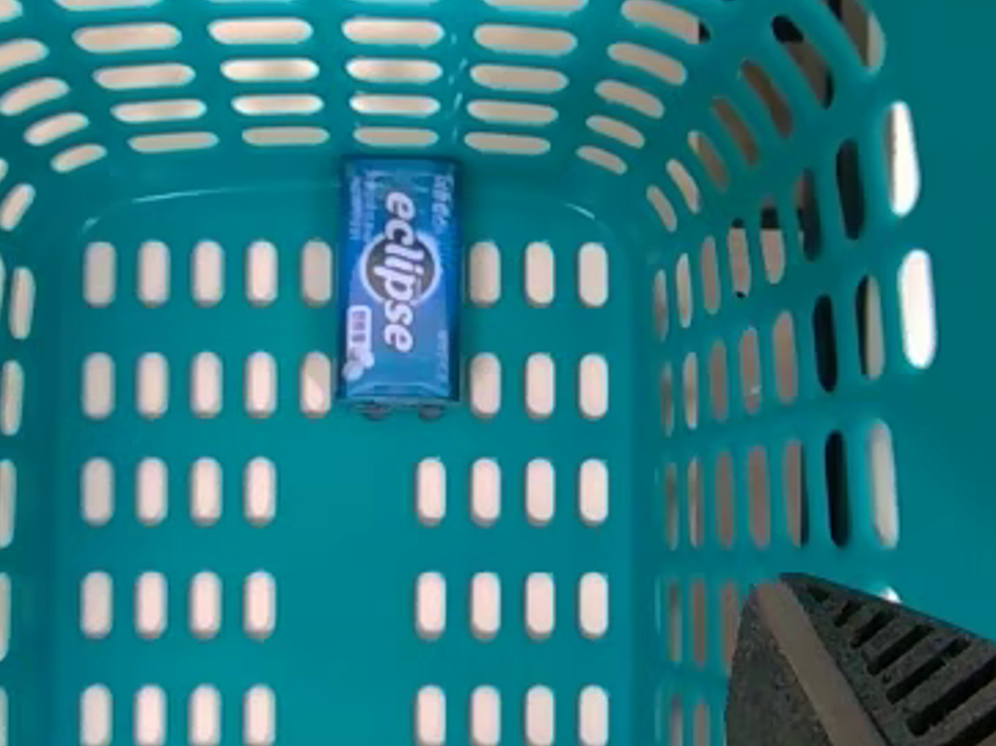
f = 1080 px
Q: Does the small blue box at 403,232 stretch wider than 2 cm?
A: Yes
